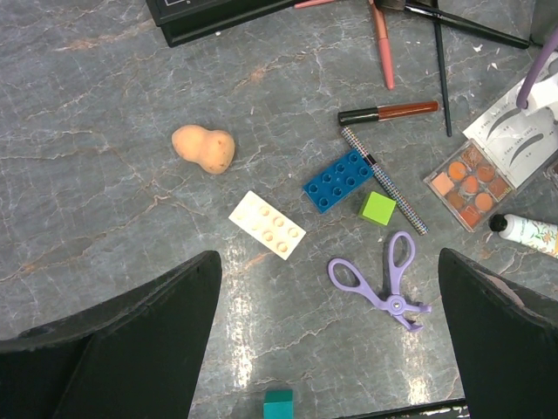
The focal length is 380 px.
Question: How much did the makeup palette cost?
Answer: The photo doesn't show what the palette cost, so I can't tell.

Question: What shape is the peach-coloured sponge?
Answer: It is rounded with a pinched waist, a bit like a peanut or a gourd.

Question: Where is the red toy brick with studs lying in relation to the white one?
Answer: It's blue, not red, and lies to the upper right.

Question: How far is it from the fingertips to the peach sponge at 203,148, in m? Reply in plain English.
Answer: Estimated at 0.215 m.

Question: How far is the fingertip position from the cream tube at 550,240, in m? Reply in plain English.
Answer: I'd put it at 0.309 m.

